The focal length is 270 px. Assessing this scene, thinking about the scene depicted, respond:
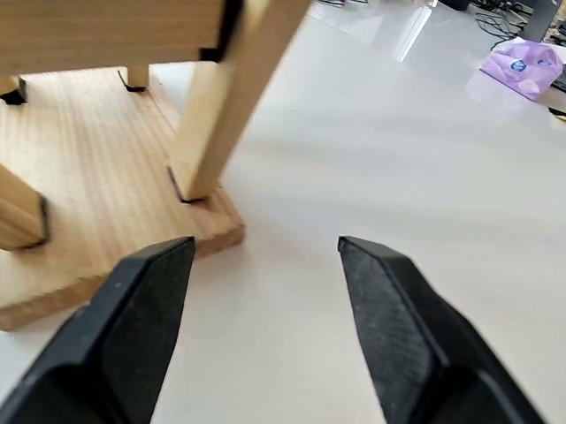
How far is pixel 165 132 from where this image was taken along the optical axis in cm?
20.5

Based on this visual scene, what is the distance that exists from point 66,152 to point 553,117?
0.65m

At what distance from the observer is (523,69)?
477 millimetres

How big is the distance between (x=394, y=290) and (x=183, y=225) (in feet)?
0.41

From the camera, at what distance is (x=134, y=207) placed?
158 mm

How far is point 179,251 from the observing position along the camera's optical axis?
3.52 inches

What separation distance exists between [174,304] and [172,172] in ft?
0.38

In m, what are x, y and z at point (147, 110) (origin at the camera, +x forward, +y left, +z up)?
(0.217, 0.105, 0.094)

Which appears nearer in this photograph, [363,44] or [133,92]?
[133,92]

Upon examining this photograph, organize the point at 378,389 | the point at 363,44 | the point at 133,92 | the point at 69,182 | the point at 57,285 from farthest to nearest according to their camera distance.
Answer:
the point at 363,44 → the point at 133,92 → the point at 69,182 → the point at 57,285 → the point at 378,389

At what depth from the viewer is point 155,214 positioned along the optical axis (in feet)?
0.52

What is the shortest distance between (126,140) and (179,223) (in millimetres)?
86

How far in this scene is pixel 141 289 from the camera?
2.52 inches

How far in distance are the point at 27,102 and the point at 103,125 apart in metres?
0.06

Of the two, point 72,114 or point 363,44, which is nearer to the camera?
point 72,114

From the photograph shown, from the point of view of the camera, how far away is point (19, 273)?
0.12m

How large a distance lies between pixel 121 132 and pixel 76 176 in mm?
50

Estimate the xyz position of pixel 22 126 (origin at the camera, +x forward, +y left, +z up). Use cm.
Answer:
(18.0, 17.4, 6.9)

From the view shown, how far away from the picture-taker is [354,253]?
0.09 meters

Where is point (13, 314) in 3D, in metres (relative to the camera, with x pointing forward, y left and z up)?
(0.118, 0.118, -0.039)

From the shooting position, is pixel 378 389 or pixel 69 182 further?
pixel 69 182

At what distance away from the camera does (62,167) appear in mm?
165

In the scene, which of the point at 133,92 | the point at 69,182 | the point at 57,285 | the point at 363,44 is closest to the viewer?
the point at 57,285
